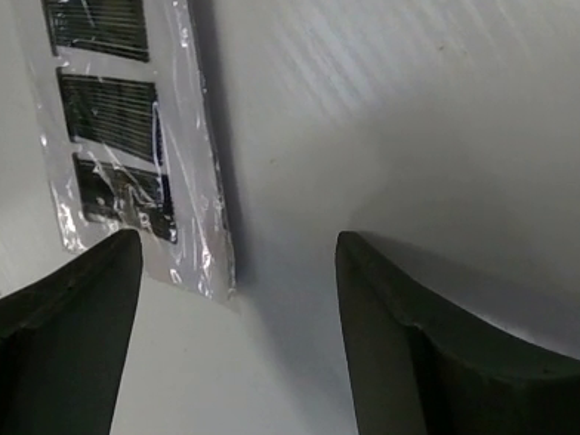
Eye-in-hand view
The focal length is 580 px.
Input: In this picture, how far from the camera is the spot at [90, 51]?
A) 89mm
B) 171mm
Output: B
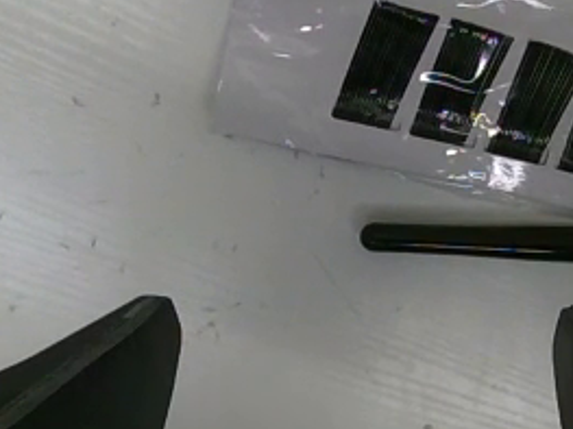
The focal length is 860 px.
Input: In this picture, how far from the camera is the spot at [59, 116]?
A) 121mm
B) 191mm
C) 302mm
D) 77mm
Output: C
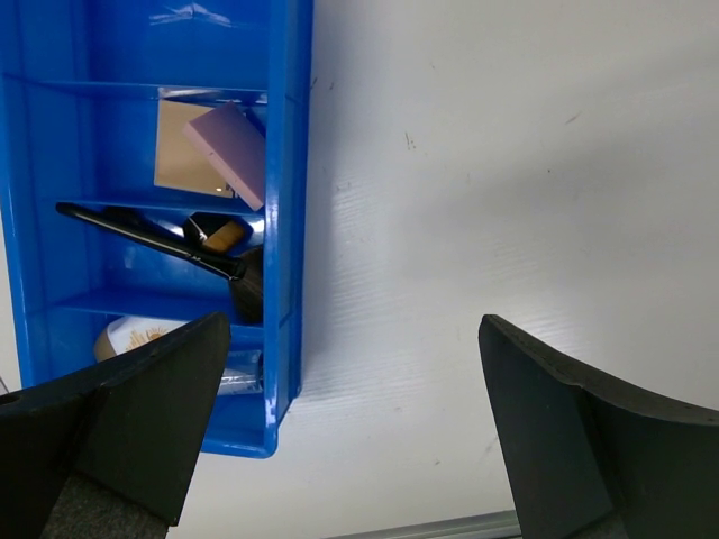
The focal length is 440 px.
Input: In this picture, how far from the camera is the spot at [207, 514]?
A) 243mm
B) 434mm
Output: B
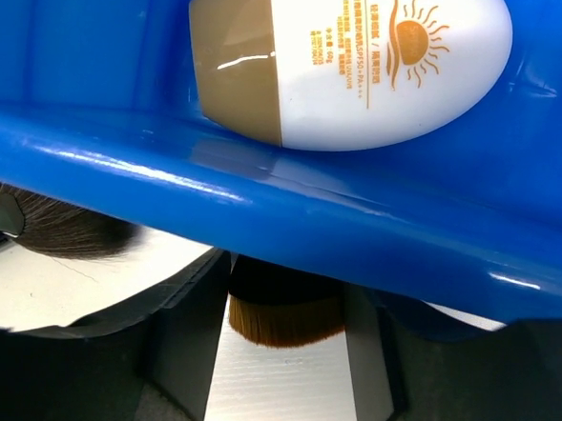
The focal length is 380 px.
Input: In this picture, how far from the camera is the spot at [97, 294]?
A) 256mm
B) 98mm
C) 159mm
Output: C
